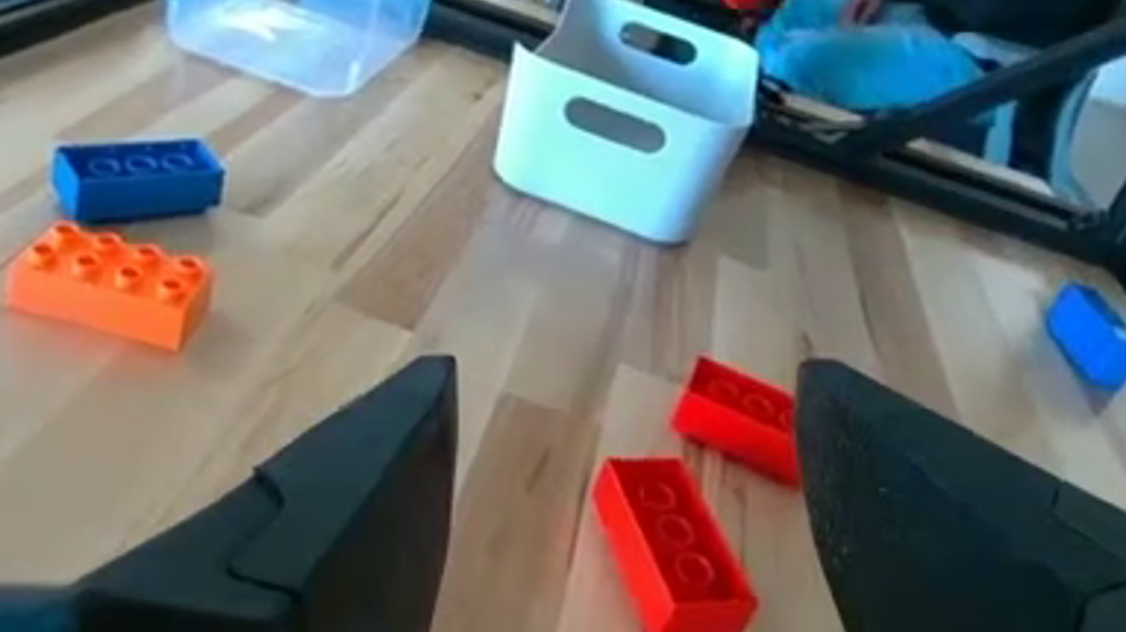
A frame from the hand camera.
1. Suppose the blue block at (142, 177) and the red block at (689, 589) switched positions. On which side of the blue block at (142, 177) would the red block at (689, 589) then be, left or right?
Left
2. Moving sideways at a steady speed, the orange block at (95, 280) would exit the picture slowest by heading which way, left or right?
Right
3. Seen through the back of a slide of this image, which side holds the orange block at (95, 280), right or left?
Right
4. If the image were flipped so that left becomes right, which side of the blue block at (142, 177) would the red block at (689, 589) be on, right or left?
Left
